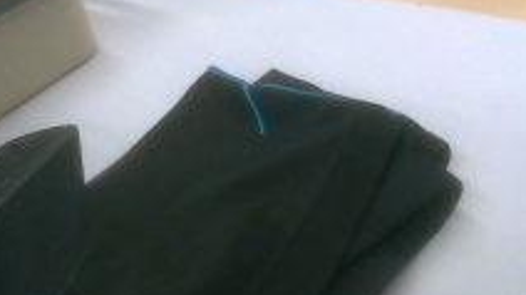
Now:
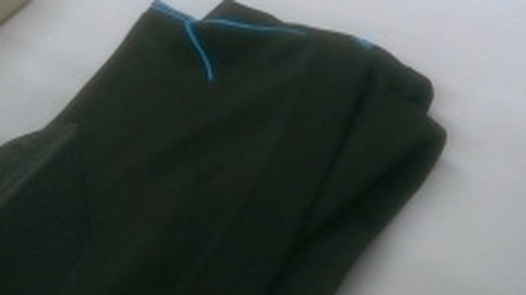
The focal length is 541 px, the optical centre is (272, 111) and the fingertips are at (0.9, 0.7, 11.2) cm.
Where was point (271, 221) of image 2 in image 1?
[321, 246]
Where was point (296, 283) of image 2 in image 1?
out of view
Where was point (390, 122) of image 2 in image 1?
[417, 174]
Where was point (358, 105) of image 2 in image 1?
[391, 159]
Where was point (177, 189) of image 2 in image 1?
[238, 218]
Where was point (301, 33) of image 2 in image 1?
[342, 100]
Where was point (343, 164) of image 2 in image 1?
[379, 204]
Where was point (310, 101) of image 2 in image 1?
[352, 153]
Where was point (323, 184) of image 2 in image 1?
[363, 219]
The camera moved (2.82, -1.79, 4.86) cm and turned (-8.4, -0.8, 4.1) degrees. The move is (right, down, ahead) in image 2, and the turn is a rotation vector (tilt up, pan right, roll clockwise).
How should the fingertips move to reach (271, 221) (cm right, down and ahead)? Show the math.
Match in image 1: (321, 246)
Lens distortion: small
Corrected for the turn = (321, 246) rotated by (8.4, 0.8, -4.1) degrees = (334, 160)
Disparity in x = 334 - 271 = 63 px
Pixels from centre = 334 - 272 = 62 px
Depth = (focal length * move right - pixels from centre * move ahead) / disparity = (541 * 2.82 - 62 * 4.86) / 63 = (1525.62 - 301.32) / 63 = 1224.3 / 63 = 19.4 cm
Right of the camera = (x - centre x) * depth / focal length = (271 - 272) * 19.4 / 541 = 0.0 cm
Down from the camera = (y - centre y) * depth / focal length = (221 - 111) * 19.4 / 541 = 3.9 cm
Offset = (right, down, depth) - fingertips = (0.0, 3.9, 19.4) - (0.9, 0.7, 11.2) = (-0.9, 3.2, 8.2) cm
Between the fingers? no
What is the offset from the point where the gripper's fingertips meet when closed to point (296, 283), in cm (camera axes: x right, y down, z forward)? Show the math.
Match in image 1: out of view, so can't triangulate
Depth by eye ≈ 18.5 cm
Right of the camera = (x - centre x) * depth / focal length = (296 - 272) * 18.5 / 541 = 0.8 cm
Down from the camera = (y - centre y) * depth / focal length = (283 - 111) * 18.5 / 541 = 5.9 cm
Offset = (right, down, depth) - fingertips = (0.8, 5.9, 18.5) - (0.9, 0.7, 11.2) = (-0.1, 5.2, 7.3) cm
Between the fingers? no
